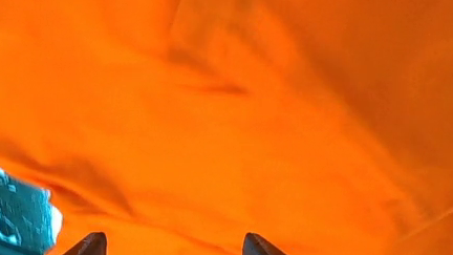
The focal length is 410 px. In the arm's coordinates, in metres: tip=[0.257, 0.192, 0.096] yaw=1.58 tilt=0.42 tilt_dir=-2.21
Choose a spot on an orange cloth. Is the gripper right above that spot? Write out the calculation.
Orange cloth: pixel (202, 88)
Where the gripper would land: (228, 134)
Offset right in the picture ≈ -0.014 m
Offset up in the picture ≈ 0.024 m
Picture right, in the arm's axes = (cos(yaw), sin(yaw)) = (cos(1.58), sin(1.58)) = (-0.009, 1.000)
Picture up, in the arm's axes = (-sin(yaw), cos(yaw)) = (-1.000, -0.009)
Move = offset right × picture right + offset up × picture up = -0.014 × (-0.009, 1.000) + 0.024 × (-1.000, -0.009) = (-0.024, -0.014) m
Goal = tip + move = (0.257, 0.192) + (-0.024, -0.014) = (0.233, 0.178) m
Length of the move = √((-0.024)² + (-0.014)²) = 0.028 m
Lined up (within 0.02 m)? 0.028 ≥ 0.02, so no
